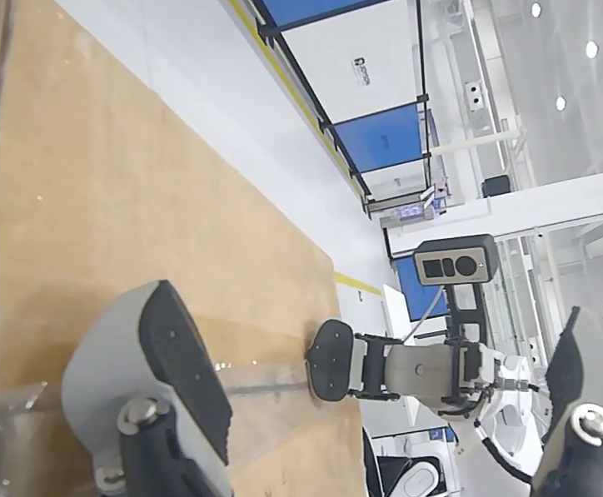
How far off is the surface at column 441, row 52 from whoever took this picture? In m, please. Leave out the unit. 6.28
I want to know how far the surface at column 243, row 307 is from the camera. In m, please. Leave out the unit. 0.21
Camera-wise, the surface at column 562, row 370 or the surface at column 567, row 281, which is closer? surface at column 562, row 370
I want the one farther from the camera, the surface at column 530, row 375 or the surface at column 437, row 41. surface at column 437, row 41
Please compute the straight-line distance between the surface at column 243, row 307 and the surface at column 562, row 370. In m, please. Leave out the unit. 0.16
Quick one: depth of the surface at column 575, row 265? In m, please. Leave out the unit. 6.37
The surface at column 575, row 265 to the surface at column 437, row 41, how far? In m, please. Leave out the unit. 4.46
